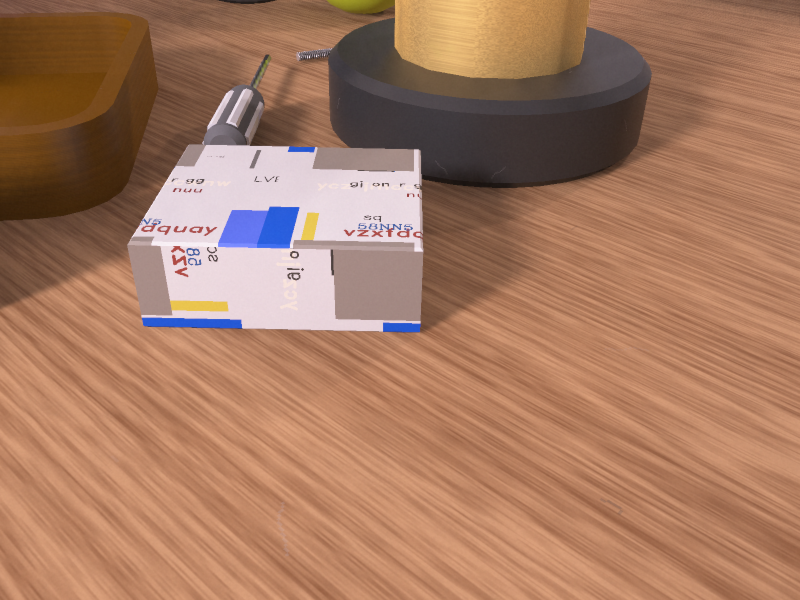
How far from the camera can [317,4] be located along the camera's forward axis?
545 millimetres

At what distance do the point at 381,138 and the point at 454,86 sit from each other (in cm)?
3.5

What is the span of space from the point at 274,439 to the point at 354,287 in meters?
0.049

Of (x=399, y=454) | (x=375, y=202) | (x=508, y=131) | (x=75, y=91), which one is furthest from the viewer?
(x=75, y=91)

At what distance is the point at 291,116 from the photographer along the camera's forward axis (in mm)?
363

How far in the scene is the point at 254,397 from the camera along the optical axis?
0.198m

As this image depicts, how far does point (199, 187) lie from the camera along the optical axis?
0.769 feet

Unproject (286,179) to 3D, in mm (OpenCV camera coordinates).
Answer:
(-35, -37, 240)

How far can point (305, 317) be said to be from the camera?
219mm

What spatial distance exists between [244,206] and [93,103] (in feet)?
0.327

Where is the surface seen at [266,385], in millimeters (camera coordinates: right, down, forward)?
(-35, 22, 202)

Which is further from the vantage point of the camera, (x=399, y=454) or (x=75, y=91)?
(x=75, y=91)

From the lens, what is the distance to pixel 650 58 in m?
0.451

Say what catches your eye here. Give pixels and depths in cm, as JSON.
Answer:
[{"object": "screwdriver", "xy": [238, 113], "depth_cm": 31.6}]

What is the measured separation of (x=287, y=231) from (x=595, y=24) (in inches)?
14.88

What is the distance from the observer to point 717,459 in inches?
7.19

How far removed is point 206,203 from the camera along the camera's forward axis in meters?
0.226

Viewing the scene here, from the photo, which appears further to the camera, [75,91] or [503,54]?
[75,91]
